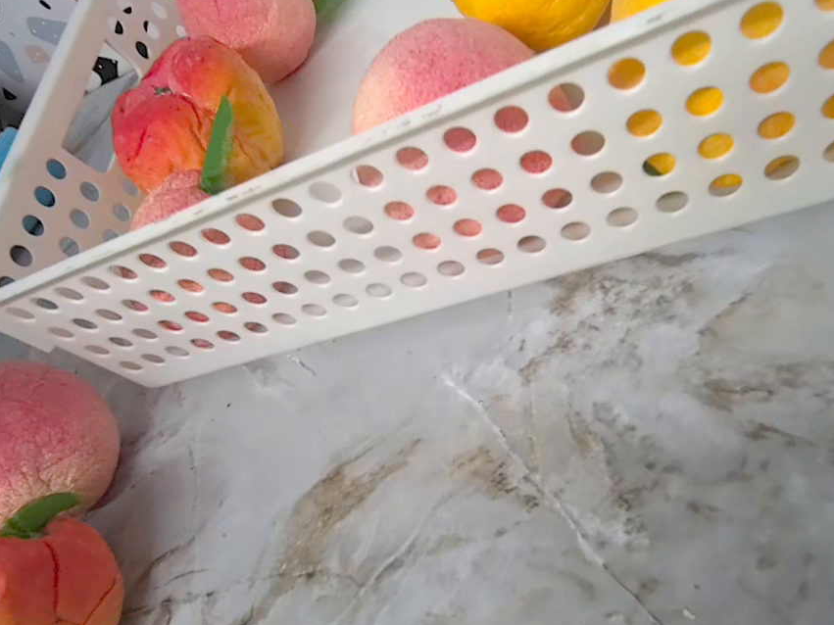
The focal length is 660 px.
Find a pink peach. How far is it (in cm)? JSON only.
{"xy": [446, 52], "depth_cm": 19.0}
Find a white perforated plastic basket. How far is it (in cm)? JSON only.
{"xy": [753, 84], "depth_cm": 15.4}
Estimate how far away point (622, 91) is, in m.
0.15
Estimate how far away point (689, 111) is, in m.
0.16
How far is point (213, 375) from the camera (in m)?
0.29
